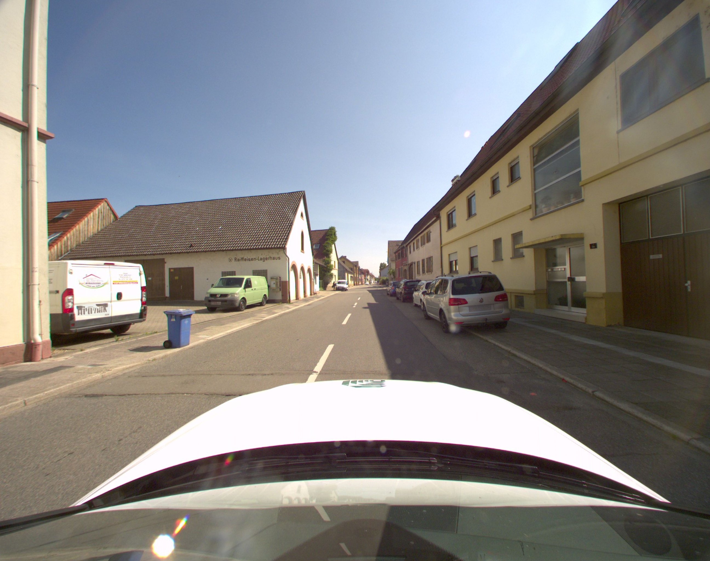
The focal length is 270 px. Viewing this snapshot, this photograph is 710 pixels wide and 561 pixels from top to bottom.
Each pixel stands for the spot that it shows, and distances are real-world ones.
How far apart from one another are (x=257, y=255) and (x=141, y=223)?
14230 millimetres

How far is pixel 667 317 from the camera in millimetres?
5890

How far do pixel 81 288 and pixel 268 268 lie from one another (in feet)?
42.1

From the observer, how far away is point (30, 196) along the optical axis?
5.22 metres

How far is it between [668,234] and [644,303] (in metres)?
1.63

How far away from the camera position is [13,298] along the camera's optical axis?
4.97 metres

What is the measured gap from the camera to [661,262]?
601 cm

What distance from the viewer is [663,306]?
599cm

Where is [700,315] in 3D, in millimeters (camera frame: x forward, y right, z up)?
(5338, 6848, -722)

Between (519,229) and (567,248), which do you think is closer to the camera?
(567,248)

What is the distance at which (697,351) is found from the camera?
4.66 metres

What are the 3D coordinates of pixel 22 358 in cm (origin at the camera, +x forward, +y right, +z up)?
(505, -640, -150)

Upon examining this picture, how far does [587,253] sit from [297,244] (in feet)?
64.0

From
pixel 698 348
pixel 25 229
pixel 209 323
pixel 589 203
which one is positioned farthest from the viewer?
pixel 209 323

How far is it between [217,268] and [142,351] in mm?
15355

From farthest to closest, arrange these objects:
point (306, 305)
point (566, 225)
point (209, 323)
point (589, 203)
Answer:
point (306, 305) → point (209, 323) → point (566, 225) → point (589, 203)

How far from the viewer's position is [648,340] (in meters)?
5.51

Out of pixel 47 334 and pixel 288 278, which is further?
pixel 288 278

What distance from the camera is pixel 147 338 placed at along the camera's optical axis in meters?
7.38

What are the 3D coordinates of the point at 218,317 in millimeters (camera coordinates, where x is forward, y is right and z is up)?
(11765, -6239, -1703)

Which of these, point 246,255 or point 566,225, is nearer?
point 566,225

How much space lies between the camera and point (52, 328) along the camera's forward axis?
5.51 meters

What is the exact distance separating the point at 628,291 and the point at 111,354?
12550 millimetres
